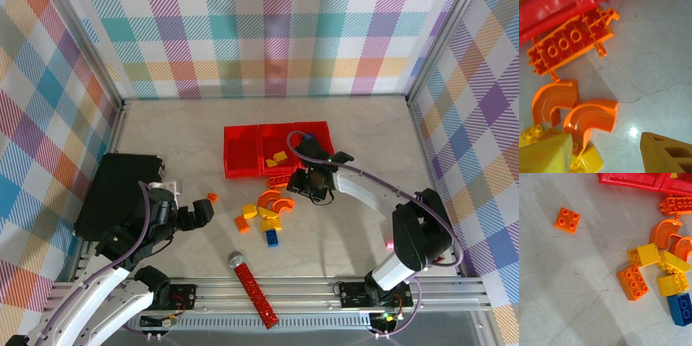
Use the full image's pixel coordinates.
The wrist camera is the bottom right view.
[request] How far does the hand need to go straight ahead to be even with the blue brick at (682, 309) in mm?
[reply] 145 millimetres
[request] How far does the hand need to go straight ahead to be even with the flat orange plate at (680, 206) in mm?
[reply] 280 millimetres
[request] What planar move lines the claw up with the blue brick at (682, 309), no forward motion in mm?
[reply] Right: 131 millimetres and down: 163 millimetres
